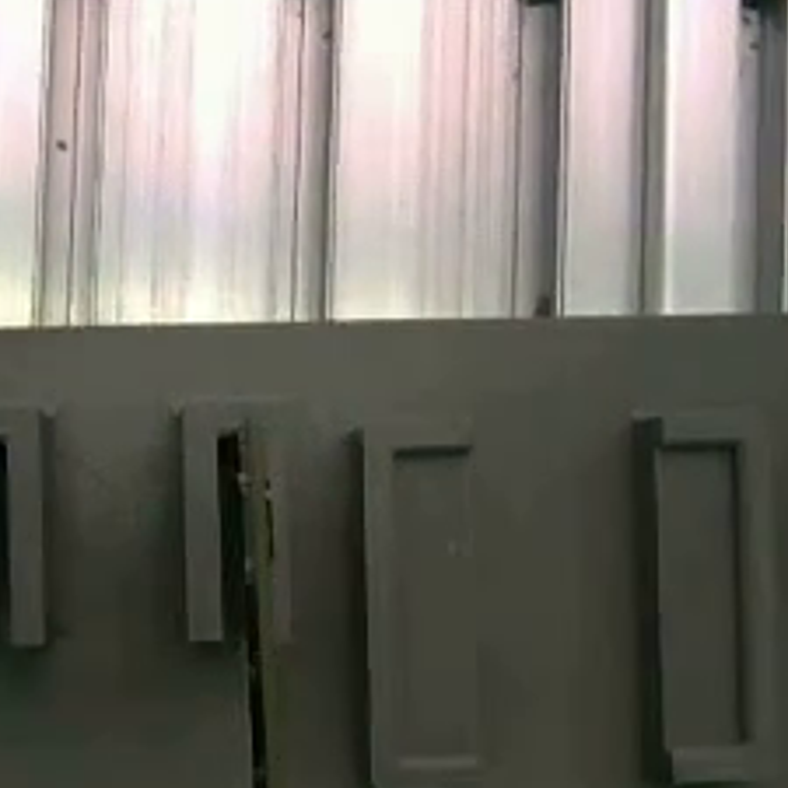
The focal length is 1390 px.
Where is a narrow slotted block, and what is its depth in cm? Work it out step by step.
Pixel: (698, 464)
Edge pixels: (702, 414), (713, 782)
Apparent size = sqrt((713 - 702)^2 + (782 - 414)^2) = 368 px
Real size: about 5.8 cm
Distance from the camera = focal length * real size / apparent size = 1390 * 5.8 / 368 = 21.9 cm
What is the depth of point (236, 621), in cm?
22.5
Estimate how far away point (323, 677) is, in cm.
22.6
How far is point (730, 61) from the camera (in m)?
0.24
